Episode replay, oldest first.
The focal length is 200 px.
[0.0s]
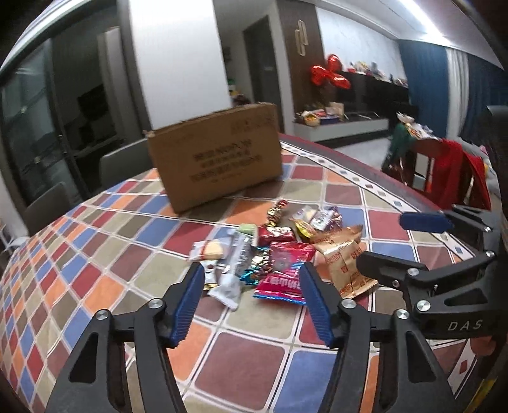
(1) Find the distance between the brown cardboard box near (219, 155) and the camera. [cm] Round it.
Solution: 32 cm
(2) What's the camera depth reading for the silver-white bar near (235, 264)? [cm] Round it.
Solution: 22 cm
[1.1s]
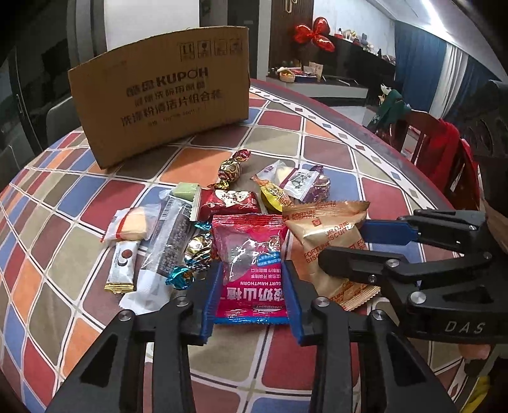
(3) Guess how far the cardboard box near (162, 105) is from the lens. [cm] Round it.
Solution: 19 cm
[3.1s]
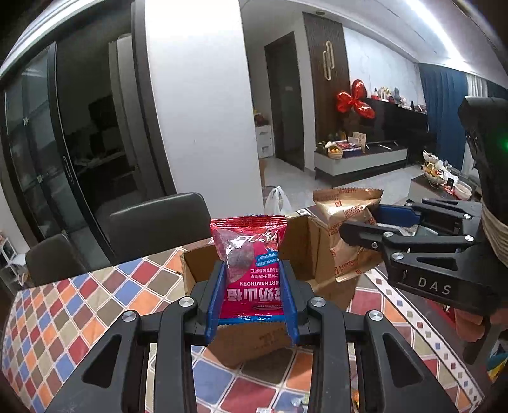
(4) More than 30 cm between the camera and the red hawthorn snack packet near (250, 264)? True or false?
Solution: false
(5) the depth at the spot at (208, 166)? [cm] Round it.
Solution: 121 cm
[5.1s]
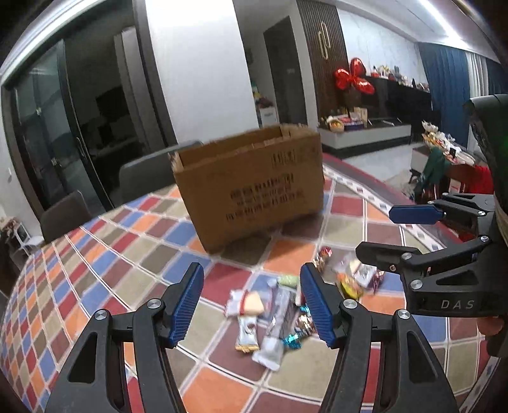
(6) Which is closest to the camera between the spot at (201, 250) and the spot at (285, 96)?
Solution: the spot at (201, 250)
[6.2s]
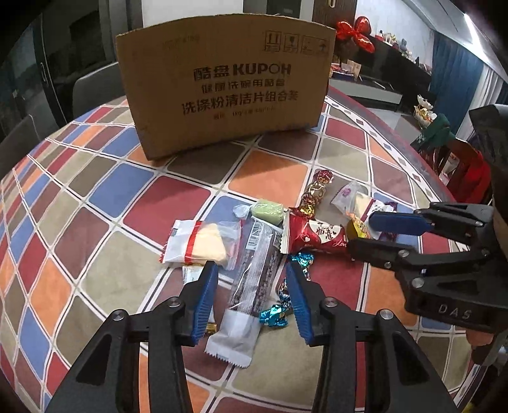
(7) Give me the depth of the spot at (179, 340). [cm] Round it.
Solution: 6 cm
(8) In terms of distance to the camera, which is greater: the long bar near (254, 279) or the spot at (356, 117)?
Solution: the spot at (356, 117)
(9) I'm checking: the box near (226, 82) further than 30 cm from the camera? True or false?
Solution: false
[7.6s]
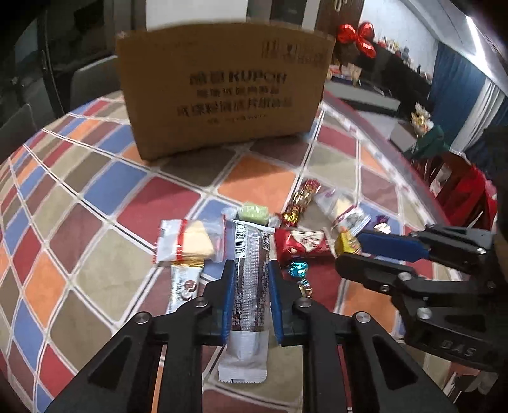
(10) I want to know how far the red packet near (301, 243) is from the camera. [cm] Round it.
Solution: 15 cm
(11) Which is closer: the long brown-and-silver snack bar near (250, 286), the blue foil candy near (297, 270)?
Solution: the long brown-and-silver snack bar
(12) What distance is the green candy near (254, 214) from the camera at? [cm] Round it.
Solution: 17 cm
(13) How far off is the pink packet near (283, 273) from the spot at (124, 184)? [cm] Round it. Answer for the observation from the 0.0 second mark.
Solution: 61 cm
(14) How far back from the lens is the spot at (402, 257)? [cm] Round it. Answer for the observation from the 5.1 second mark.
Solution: 9 cm
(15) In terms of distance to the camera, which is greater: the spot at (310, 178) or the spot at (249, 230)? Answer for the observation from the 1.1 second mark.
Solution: the spot at (310, 178)
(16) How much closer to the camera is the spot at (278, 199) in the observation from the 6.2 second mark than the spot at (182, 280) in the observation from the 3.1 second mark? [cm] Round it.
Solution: 25 cm
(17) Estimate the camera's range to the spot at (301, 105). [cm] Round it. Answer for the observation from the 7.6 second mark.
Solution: 21 cm
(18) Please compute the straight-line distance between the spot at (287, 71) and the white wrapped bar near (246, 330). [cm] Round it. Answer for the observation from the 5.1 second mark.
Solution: 332 cm
